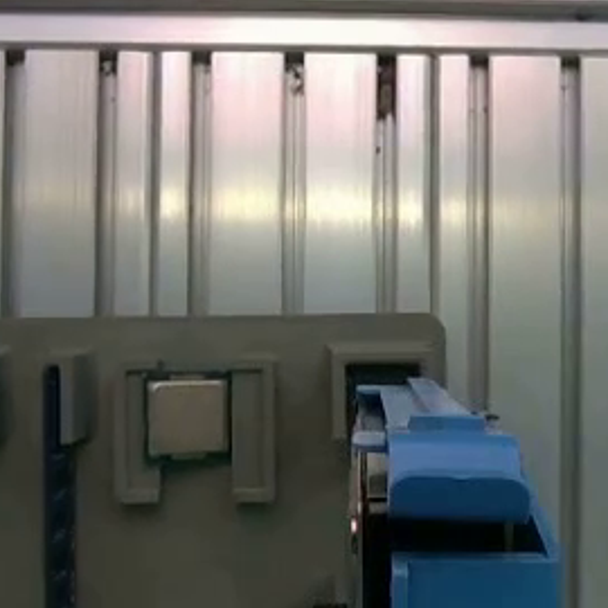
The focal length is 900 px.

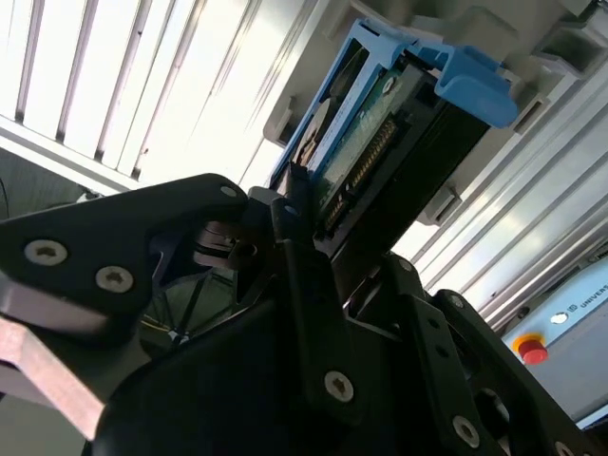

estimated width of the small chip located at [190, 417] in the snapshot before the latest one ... 3.2 centimetres
